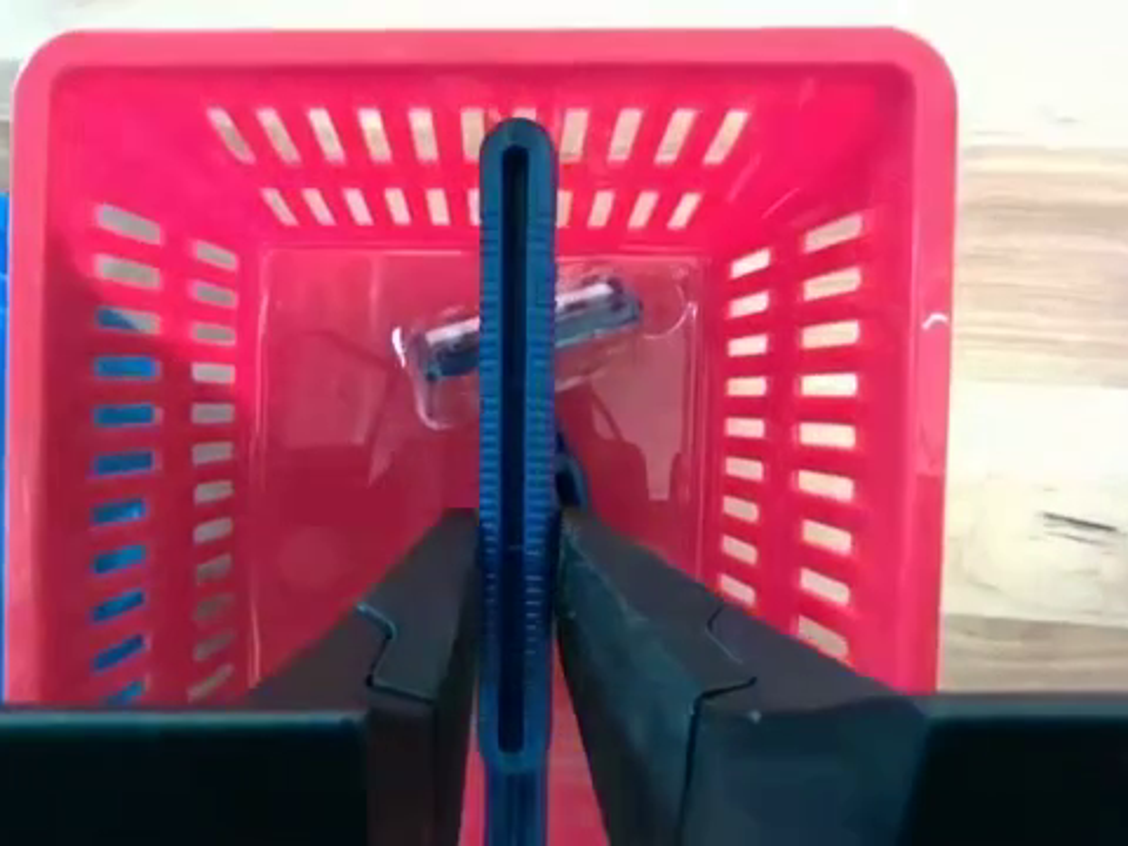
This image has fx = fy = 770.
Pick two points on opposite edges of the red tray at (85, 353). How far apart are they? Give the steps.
True span ≈ 11.4 cm
Opposite edges: (7, 367), (947, 363)
Apparent span = √((947 - 7)² + (367 - 363)²) = 940 px
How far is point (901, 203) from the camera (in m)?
0.089
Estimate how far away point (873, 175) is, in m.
0.095
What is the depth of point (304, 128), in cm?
10.6
